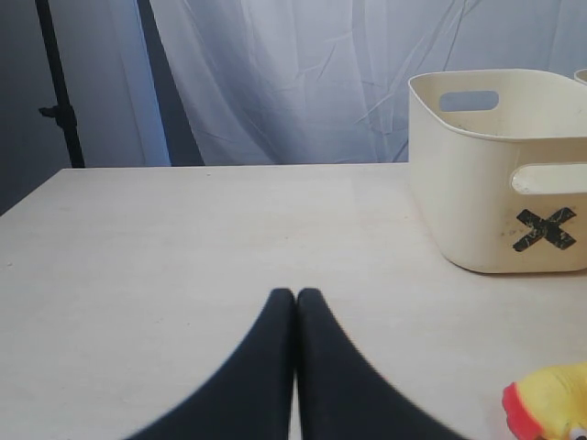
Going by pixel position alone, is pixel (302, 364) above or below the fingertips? In the photo, pixel (302, 364) is below the fingertips.
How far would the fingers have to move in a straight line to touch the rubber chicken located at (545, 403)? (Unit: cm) Distance is 24.0 centimetres.
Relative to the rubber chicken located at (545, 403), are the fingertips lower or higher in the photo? In the photo, the fingertips appear higher than the rubber chicken located at (545, 403).
